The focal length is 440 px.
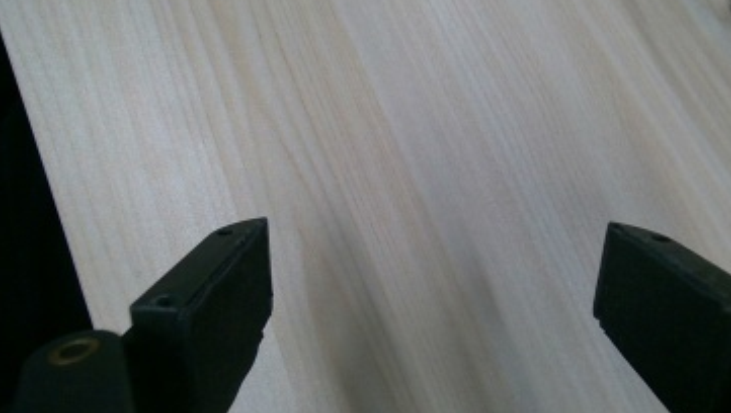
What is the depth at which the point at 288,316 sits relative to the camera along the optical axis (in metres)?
0.135

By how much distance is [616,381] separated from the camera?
0.427 ft

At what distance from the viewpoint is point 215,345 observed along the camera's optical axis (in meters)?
0.072

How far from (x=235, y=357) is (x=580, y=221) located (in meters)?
0.113

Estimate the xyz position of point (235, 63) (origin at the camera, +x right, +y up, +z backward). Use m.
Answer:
(-0.044, 0.048, -0.152)

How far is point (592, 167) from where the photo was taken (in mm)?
144

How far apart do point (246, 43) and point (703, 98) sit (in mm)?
161

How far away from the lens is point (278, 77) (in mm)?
151

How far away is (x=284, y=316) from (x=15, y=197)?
7.60 inches

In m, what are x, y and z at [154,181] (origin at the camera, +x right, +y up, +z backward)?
(-0.067, 0.008, -0.144)

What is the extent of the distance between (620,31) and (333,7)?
0.104 metres

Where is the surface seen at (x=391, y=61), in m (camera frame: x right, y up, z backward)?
(0.009, 0.050, -0.151)

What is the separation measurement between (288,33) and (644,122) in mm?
127

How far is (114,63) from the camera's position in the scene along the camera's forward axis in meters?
0.152

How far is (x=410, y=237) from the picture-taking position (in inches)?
5.49

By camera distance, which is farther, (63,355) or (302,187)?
(302,187)

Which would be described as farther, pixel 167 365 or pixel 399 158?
pixel 399 158

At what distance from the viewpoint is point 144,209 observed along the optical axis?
0.467 feet

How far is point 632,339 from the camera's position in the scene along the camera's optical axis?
81 mm

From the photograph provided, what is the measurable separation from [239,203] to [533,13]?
0.401 ft

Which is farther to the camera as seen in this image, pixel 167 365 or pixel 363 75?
pixel 363 75
